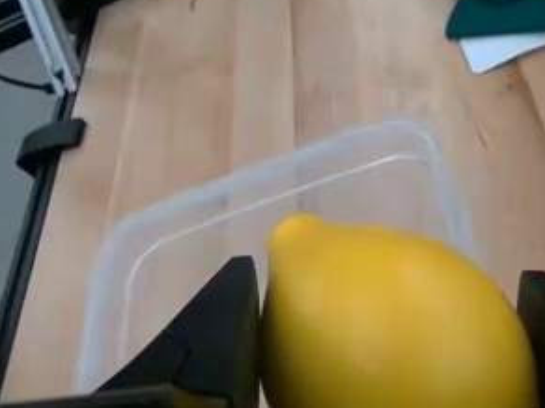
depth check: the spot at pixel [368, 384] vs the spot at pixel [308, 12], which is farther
the spot at pixel [308, 12]

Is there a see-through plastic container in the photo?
Yes, there is a see-through plastic container on the table.

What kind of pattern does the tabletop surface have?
Light wood grain

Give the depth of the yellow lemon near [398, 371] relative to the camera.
about 81 mm

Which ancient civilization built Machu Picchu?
The Inca built Machu Picchu in the 15th century.

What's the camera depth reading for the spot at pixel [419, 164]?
about 317 mm

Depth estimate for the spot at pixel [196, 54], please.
about 469 mm

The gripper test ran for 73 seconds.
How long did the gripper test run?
73 seconds

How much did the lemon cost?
The photo doesn't show any price, so I can't tell how much it cost.

